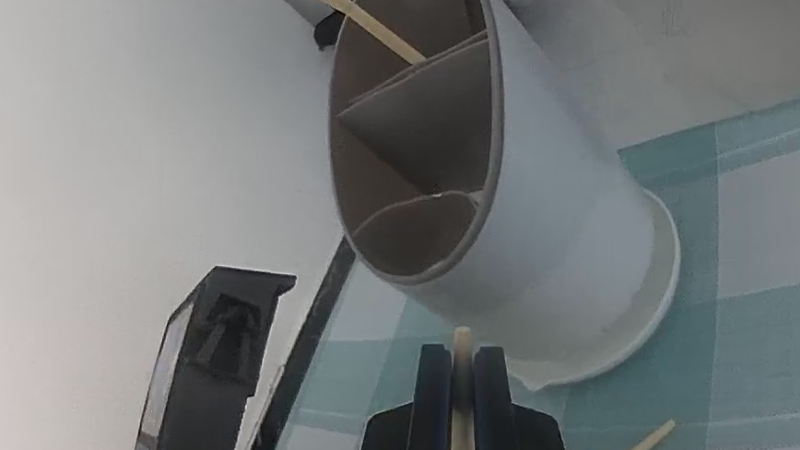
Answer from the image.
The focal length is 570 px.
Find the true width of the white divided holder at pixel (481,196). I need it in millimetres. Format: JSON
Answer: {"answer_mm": 101}
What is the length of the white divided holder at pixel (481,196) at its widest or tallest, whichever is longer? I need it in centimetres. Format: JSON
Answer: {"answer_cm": 19.4}
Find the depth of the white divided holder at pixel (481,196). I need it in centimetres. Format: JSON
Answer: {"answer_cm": 18.1}
